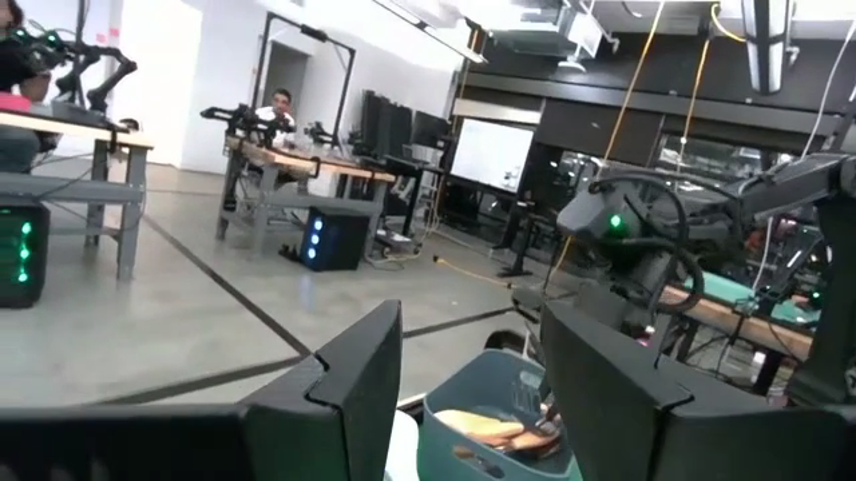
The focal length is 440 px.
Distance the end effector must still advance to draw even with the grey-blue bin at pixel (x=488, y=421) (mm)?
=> Moving straight along its axis, the tool tip reaches the level of the grey-blue bin at pixel (x=488, y=421) after 250mm.
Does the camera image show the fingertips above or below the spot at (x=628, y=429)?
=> The fingertips appear above the spot at (x=628, y=429) in the camera image.
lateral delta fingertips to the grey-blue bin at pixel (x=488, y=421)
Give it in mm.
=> Lining my fingers up with the grey-blue bin at pixel (x=488, y=421) takes a sideways move of 45mm right.
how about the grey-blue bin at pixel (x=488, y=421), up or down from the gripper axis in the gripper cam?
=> In the gripper's camera frame, the direction toward the grey-blue bin at pixel (x=488, y=421) is down.
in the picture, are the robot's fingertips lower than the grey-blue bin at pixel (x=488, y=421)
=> No.
